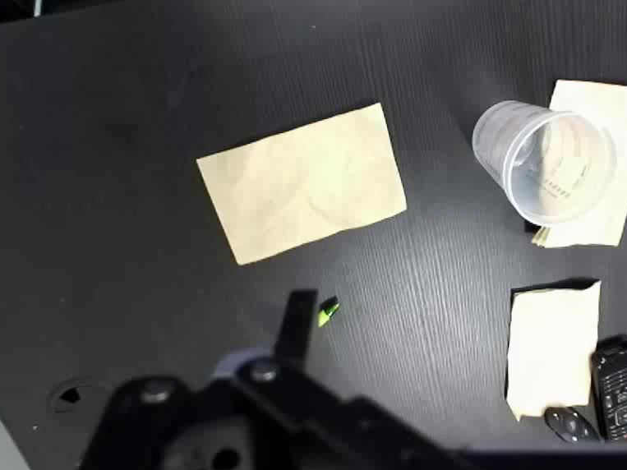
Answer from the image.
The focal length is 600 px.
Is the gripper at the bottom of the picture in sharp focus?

No, the gripper looks dark and blurry.

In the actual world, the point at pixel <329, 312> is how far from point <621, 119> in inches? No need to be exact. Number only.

13

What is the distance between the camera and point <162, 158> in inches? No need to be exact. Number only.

21

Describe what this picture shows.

A dark gripper reaches over a black table with pieces of tan paper, a clear plastic cup on its side, a small bright-green item and some black objects at the lower right.

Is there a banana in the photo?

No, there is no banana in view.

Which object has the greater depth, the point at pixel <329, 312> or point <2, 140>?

point at pixel <329, 312>

